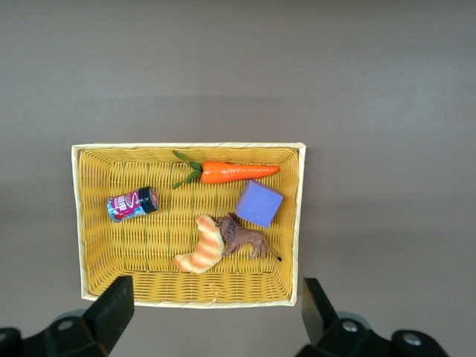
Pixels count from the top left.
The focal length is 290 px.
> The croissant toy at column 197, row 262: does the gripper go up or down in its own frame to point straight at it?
Down.
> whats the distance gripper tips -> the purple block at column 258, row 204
330 millimeters.
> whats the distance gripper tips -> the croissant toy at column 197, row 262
386 millimeters.
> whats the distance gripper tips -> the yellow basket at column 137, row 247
448 millimeters.
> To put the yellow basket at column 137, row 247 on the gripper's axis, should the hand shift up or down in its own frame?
Down.
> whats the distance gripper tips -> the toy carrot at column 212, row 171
355 millimeters.
